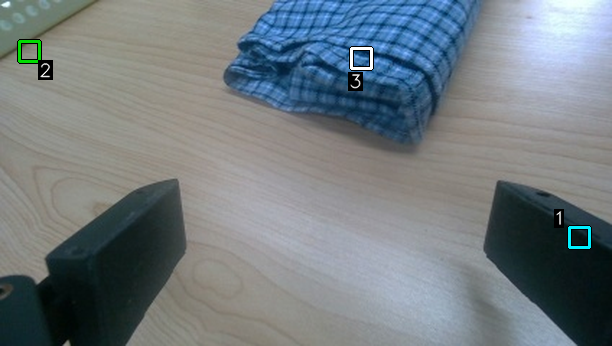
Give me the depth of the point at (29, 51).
Looks like 0.327 meters.
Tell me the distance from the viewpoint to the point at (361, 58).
Maybe 0.144 meters.
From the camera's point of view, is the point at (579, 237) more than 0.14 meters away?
no
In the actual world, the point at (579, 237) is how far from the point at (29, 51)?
Straight line: 0.456 meters.
